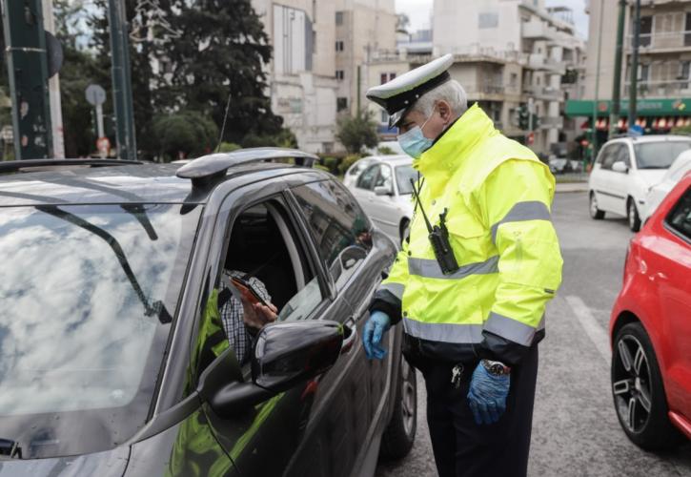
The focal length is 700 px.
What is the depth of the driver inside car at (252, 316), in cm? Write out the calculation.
Opposite edges: (224, 270), (252, 349)
True size: about 30.2 cm
Size in the image = sqrt((252 - 224)^2 + (349 - 270)^2) = 84 px
Depth = focal length * true size / size in the image = 700 * 30.2 / 84 = 251.7 cm
